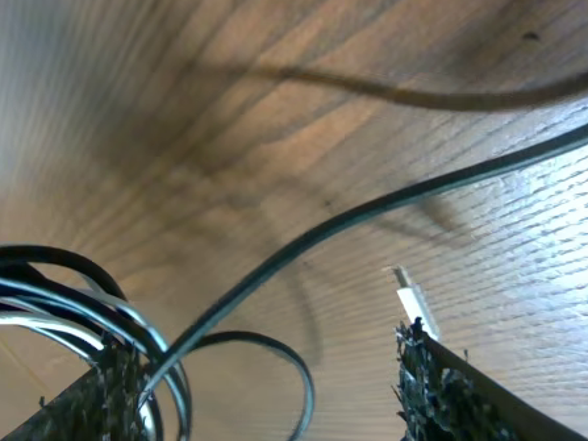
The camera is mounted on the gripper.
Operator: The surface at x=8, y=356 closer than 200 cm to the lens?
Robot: yes
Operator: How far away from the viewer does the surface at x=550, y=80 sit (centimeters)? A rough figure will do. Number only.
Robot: 12
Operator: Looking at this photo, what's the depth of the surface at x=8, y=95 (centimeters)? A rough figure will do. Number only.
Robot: 26
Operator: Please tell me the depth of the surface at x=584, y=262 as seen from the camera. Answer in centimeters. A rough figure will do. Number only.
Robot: 14
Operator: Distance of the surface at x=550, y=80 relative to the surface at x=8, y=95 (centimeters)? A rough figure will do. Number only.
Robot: 29
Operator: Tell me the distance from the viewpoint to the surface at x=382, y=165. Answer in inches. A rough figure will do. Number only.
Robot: 6
